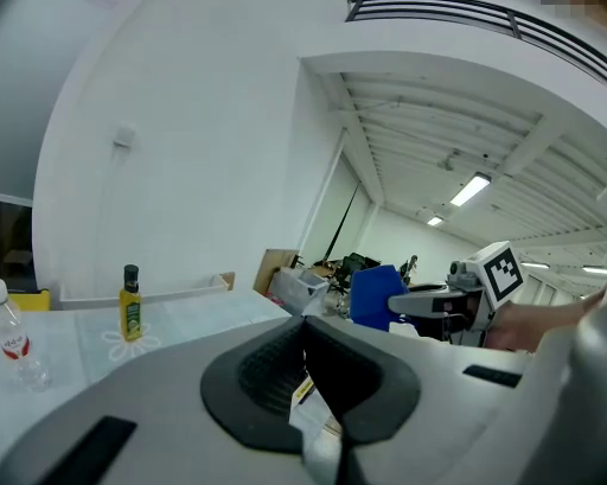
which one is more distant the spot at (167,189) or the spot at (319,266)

spot at (319,266)

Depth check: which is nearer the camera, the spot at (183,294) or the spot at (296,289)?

spot at (183,294)

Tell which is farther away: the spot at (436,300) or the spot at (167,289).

spot at (167,289)

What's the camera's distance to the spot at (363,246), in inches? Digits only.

199.3

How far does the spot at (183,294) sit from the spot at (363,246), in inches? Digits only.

188.5

